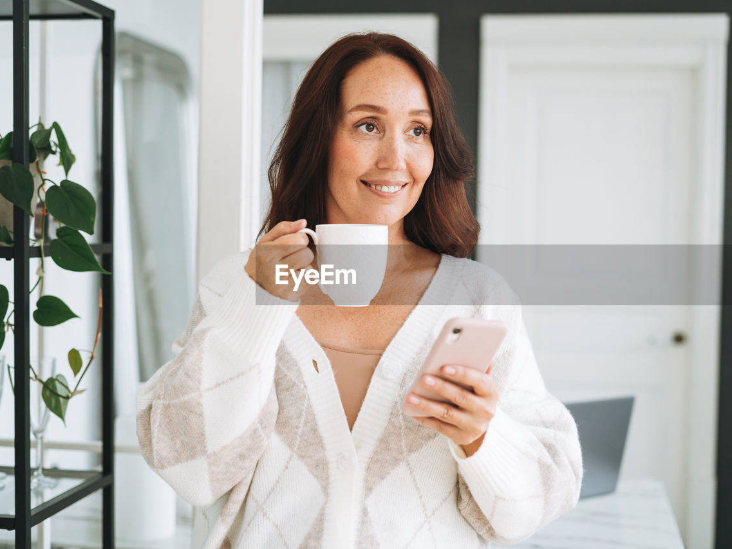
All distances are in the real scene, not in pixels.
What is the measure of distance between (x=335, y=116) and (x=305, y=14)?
2.40 metres

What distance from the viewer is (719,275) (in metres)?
3.13

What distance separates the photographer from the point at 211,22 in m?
1.35

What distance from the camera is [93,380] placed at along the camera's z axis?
1.82 meters

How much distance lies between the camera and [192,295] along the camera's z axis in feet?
5.32

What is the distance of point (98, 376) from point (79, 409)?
17 cm

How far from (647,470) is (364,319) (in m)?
2.66

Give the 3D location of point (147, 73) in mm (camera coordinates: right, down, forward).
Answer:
(-553, -507, 1833)

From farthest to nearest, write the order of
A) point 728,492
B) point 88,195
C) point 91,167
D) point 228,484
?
point 728,492 > point 91,167 > point 88,195 > point 228,484

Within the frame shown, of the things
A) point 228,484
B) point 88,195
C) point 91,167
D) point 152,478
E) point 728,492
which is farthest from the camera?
point 728,492

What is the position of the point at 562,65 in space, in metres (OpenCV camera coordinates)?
(0.89, -0.94, 3.24)

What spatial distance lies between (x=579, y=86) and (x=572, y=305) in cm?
100

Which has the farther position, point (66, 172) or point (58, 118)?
point (58, 118)

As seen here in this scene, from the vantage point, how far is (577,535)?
51.1 inches

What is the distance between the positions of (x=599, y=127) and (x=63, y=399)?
271 cm

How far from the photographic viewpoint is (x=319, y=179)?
3.82 feet

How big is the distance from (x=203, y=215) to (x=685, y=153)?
2613 mm

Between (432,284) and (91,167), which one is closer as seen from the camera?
(432,284)

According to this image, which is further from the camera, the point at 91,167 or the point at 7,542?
the point at 91,167

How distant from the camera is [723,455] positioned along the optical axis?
317 centimetres

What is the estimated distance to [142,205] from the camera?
182 cm

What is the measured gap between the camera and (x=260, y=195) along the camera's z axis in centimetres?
144

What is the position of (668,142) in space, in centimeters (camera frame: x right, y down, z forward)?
(138, -60, 326)
